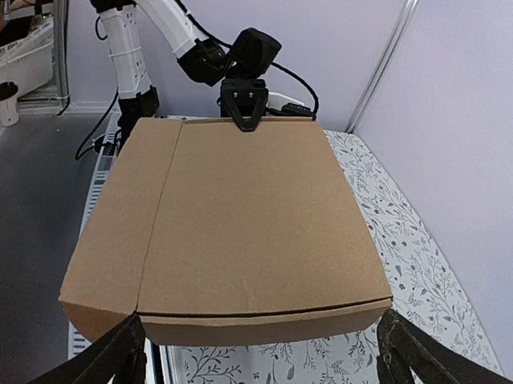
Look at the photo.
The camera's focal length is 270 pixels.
**Question:** How far forward, along the gripper's axis, is the box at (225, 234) from the tips of the jaws, in millimeters? Tell me briefly.
**Answer:** The box: 114 mm.

**Question:** Must the end effector translate rightward to align with the box? Write 1 for yes and 0 for no.
**Answer:** 0

